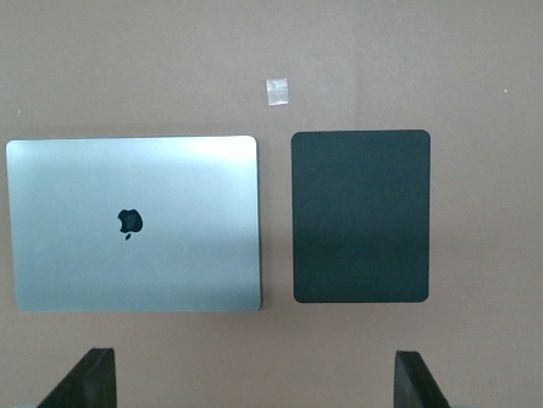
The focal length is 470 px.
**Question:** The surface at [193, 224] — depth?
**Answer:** 56.9 cm

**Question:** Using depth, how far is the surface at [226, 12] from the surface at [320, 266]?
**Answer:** 32.1 cm

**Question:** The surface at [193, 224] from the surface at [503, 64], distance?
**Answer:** 40.8 cm

